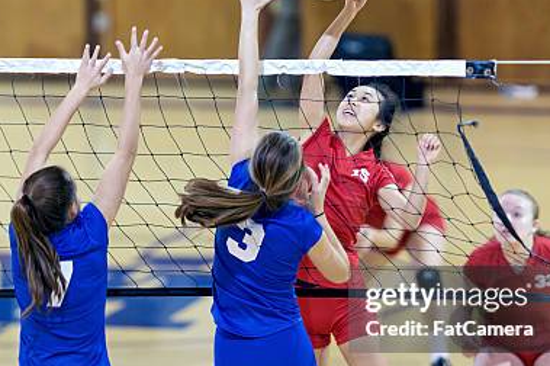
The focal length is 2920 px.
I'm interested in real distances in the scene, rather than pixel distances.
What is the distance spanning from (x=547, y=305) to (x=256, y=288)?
2412mm

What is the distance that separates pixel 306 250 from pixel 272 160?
0.41 meters

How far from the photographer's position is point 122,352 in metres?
17.4

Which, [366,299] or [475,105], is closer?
[366,299]

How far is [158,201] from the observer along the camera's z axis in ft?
80.5

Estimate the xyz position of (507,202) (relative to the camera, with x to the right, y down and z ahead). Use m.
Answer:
(1.03, 0.09, 12.97)

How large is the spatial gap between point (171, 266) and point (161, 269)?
0.08 meters

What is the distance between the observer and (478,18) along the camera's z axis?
36684 millimetres

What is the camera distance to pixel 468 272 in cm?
1268

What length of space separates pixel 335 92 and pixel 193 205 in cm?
2380

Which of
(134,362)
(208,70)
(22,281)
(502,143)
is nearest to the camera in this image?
(22,281)

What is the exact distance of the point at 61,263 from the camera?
964 cm

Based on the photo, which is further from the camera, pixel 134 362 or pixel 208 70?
pixel 134 362

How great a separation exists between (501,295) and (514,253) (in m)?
0.24

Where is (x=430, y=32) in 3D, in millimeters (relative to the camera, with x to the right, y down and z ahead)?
(1958, -1894, 36806)

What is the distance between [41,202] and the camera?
9.57 metres

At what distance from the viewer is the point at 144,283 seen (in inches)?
756

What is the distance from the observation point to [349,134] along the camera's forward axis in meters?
12.5

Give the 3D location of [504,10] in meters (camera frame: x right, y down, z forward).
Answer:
(2.87, -2.15, 36.56)

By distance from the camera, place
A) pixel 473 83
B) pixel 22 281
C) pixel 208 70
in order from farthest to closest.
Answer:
1. pixel 473 83
2. pixel 208 70
3. pixel 22 281

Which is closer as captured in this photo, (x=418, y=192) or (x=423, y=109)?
(x=418, y=192)

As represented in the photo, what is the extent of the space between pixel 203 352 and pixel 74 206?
25.6ft

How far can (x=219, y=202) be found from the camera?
32.5 ft
